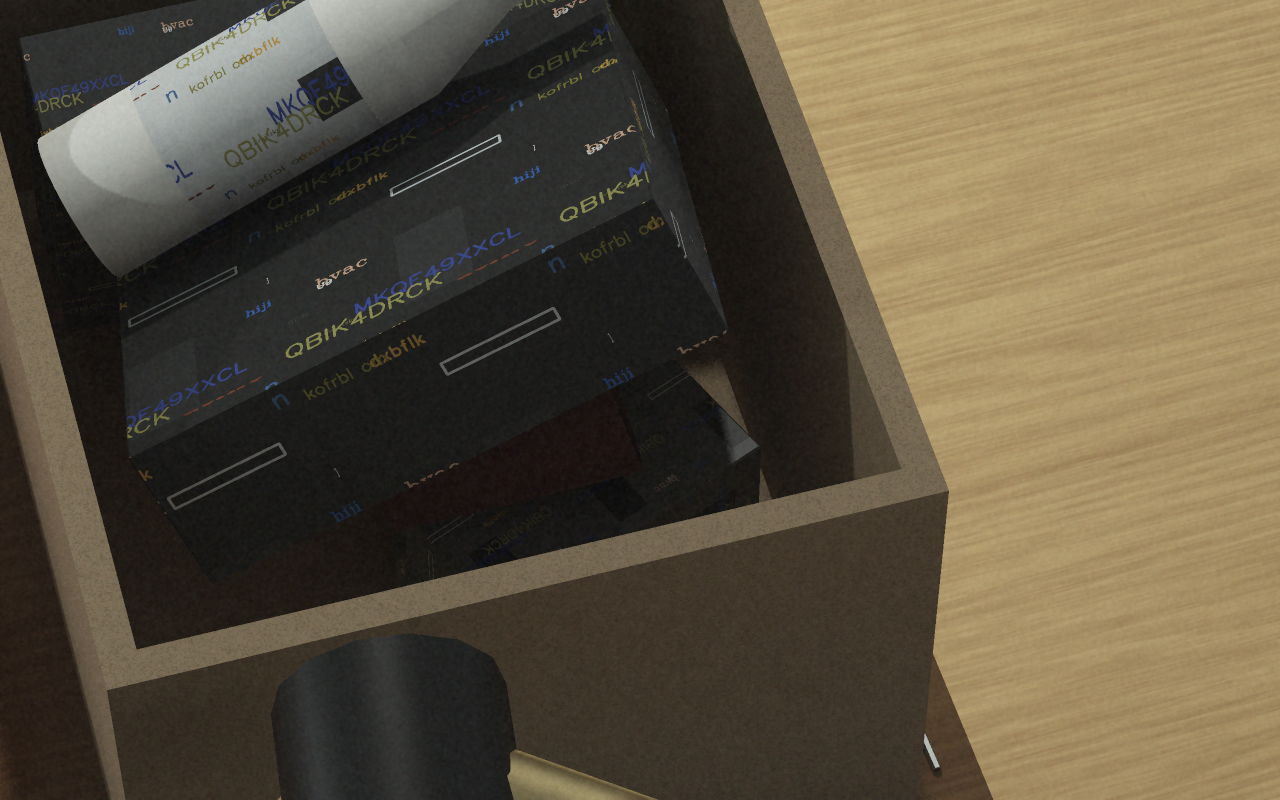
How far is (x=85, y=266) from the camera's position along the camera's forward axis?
6.245ft

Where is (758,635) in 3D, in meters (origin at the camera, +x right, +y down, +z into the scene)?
(0.042, 0.084, 1.704)

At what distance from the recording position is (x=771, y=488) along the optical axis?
1916 mm

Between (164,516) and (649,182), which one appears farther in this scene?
(164,516)

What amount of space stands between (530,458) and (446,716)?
0.965ft

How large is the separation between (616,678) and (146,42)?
0.323m

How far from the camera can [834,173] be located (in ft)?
9.990

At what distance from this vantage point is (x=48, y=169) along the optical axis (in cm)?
175.6

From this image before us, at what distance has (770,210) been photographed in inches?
70.48

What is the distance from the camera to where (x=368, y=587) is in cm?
189.6

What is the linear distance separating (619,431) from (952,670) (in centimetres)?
108.1

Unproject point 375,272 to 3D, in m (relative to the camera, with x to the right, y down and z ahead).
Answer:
(-0.095, -0.046, 1.715)

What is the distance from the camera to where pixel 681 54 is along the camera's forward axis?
1.894m

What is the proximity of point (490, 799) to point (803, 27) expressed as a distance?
1.673 meters

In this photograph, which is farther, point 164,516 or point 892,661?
point 164,516

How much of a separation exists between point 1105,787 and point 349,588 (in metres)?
0.982

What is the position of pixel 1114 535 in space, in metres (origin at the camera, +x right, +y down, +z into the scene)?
(0.288, 0.082, 2.886)

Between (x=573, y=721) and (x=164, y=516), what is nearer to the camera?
(x=573, y=721)

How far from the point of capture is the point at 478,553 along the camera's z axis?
5.959 ft

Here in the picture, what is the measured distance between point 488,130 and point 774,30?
4.493 feet

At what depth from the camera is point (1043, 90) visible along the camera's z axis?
308.5cm
